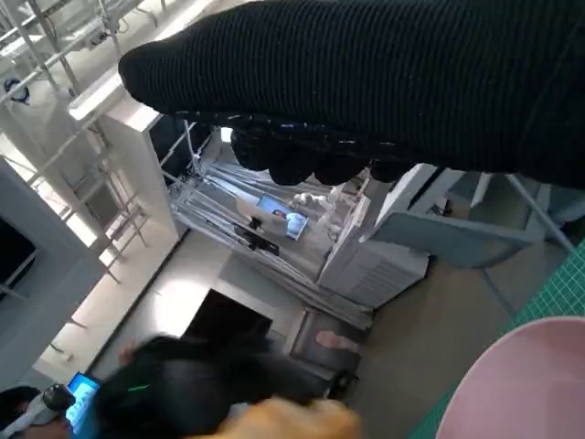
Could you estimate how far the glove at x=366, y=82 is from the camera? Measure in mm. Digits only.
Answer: 68
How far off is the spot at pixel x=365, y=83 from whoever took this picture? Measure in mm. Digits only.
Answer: 68
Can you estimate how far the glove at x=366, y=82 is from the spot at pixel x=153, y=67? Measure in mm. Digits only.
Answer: 47
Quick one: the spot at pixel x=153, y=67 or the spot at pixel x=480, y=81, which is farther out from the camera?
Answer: spot at pixel x=153, y=67
